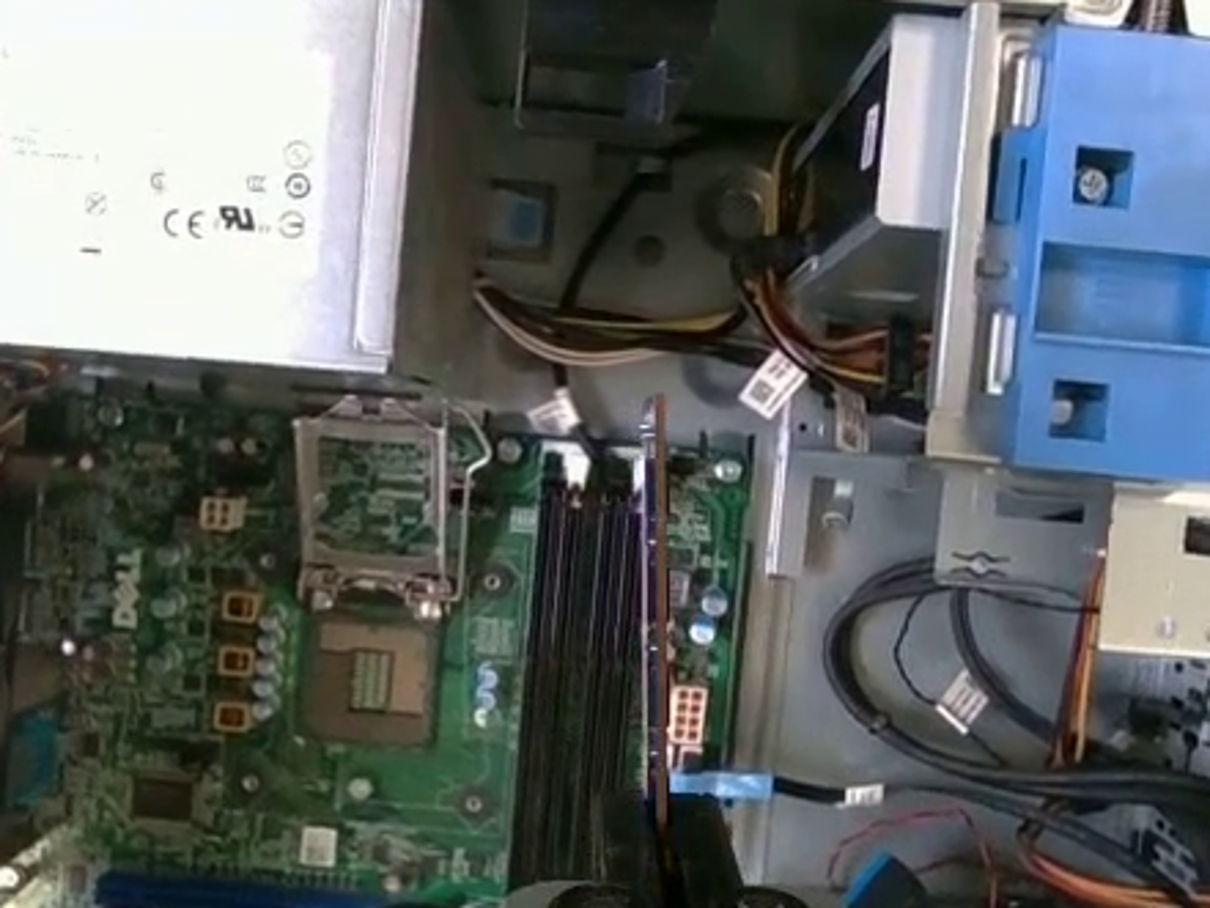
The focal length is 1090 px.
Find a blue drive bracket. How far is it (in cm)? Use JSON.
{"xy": [1120, 185], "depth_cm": 20.1}
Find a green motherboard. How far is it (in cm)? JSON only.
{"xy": [292, 604], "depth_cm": 35.8}
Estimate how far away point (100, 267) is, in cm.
21.2
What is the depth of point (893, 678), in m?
0.368
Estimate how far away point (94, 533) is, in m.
0.358
